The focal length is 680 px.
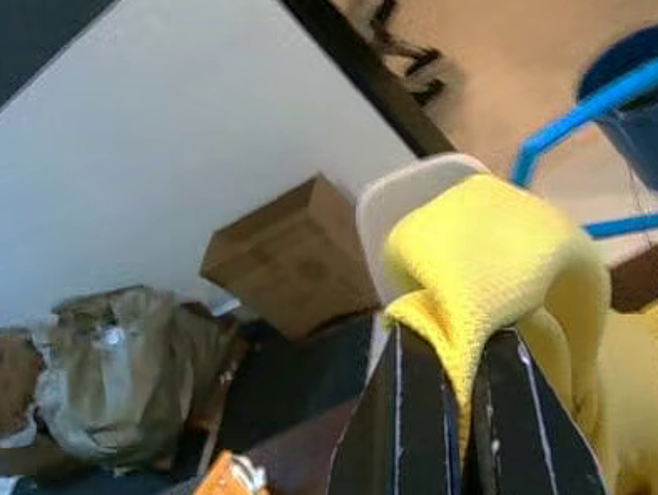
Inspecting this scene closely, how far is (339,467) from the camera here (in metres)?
0.08

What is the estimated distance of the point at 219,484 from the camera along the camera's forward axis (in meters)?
0.81

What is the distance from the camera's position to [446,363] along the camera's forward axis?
0.284ft

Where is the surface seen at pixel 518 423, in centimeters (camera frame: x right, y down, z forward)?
(2.2, 2.0, 7.7)

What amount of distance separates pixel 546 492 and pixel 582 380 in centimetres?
5.2

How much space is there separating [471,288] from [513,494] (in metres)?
0.03

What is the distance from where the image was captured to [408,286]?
11.2cm

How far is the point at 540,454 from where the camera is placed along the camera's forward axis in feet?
0.24

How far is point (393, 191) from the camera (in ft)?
3.02

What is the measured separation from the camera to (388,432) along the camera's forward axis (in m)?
0.08

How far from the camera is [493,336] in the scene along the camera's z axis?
8.9cm

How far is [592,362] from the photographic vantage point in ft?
0.39

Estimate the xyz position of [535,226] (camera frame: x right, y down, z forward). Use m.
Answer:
(0.034, -0.003, 0.108)

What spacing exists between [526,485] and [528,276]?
3.4cm

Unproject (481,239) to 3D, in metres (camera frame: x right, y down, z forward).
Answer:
(0.024, -0.001, 0.103)
